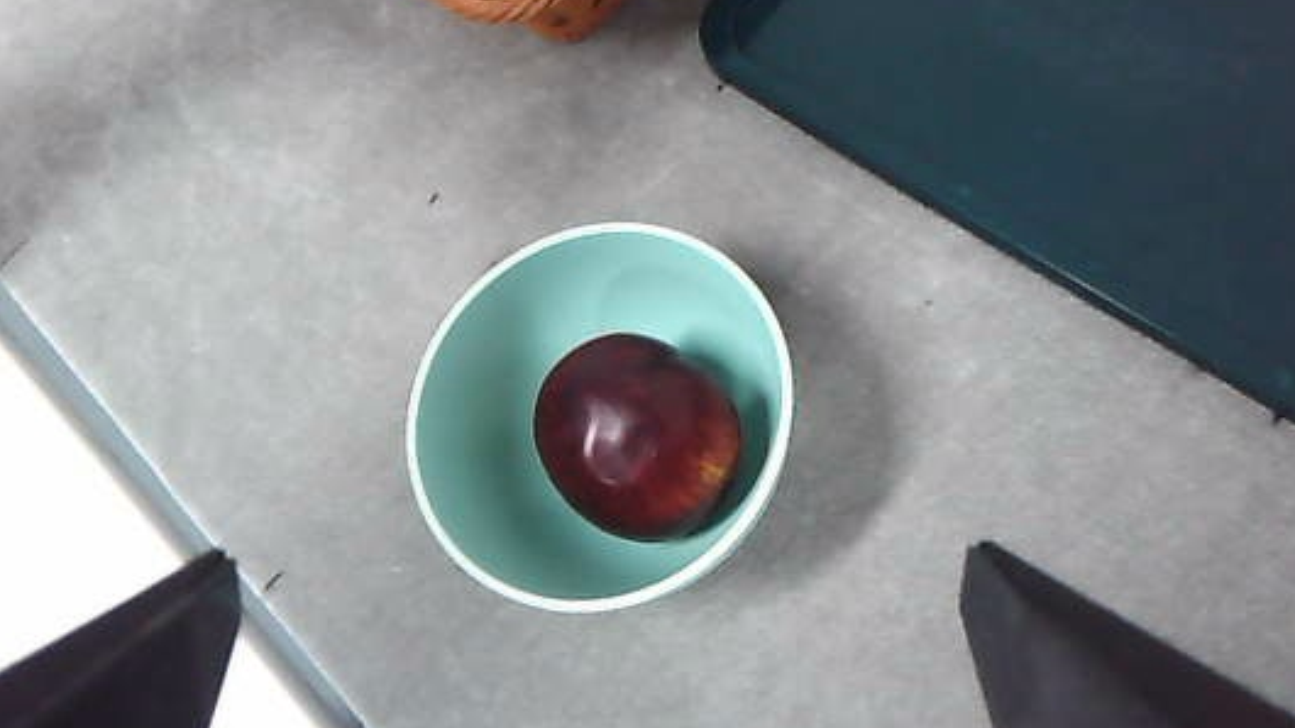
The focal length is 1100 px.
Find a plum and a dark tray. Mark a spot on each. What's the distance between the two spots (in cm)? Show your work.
Plum: pixel (641, 433), depth ≈ 31.8 cm
Dark tray: pixel (1068, 54), depth ≈ 37.8 cm
Offset across the image ≈ 19.3 cm
Depth offset = 37.8 − 31.8 = 6.0 cm
Total distance = √(offset across the image² + depth offset²) = √(19.3² + 6.0²) = 20.2 cm
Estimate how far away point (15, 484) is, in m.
0.456
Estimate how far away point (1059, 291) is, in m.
0.352
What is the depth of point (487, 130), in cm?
45.1
